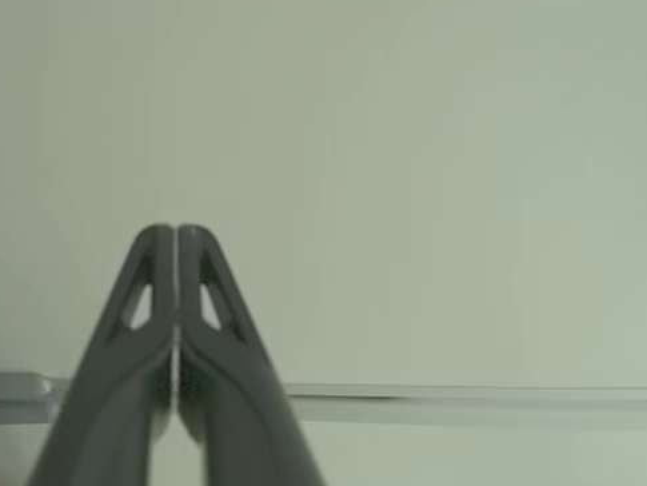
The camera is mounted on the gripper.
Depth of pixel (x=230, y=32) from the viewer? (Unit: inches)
22.0 inches.
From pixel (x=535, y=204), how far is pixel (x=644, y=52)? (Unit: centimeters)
16.9 centimeters.
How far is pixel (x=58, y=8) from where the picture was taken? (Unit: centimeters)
52.2 centimeters.
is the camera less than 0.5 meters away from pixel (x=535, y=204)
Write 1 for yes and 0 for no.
0
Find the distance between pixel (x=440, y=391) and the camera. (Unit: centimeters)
91.1 centimeters.
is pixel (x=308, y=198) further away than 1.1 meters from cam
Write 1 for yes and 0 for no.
0
